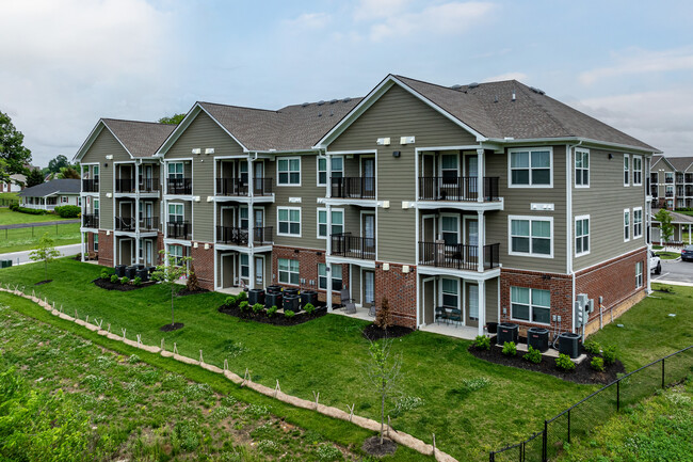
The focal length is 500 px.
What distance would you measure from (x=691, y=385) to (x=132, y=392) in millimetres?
17552

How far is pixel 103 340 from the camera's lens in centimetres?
2136

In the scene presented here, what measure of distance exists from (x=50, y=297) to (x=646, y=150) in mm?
33771

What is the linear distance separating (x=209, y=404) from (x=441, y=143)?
13.1 metres

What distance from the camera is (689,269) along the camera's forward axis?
37.5 metres

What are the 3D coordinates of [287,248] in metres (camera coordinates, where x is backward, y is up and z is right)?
(-28.55, -0.97, -3.35)

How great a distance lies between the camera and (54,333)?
22.7 metres

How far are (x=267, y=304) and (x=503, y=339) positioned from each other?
11819 mm

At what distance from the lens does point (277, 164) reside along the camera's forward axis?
94.8 ft

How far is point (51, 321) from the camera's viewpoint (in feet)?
80.2

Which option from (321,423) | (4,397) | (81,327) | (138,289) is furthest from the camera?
(138,289)

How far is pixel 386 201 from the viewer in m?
22.3

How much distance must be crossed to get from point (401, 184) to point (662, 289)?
59.4ft

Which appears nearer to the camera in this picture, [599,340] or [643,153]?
[599,340]

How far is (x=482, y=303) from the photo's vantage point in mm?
19703

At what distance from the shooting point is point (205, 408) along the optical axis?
591 inches

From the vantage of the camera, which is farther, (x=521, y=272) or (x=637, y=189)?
(x=637, y=189)

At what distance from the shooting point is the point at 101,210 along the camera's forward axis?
1528 inches

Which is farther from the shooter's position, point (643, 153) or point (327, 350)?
point (643, 153)

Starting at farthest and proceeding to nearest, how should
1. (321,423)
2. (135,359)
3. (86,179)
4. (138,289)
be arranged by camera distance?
(86,179) > (138,289) > (135,359) > (321,423)

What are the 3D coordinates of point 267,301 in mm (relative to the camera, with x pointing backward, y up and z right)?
(-25312, -3532, -3987)

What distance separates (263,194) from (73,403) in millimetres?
16417

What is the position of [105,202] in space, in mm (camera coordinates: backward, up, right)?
(-38469, 2196, -18419)
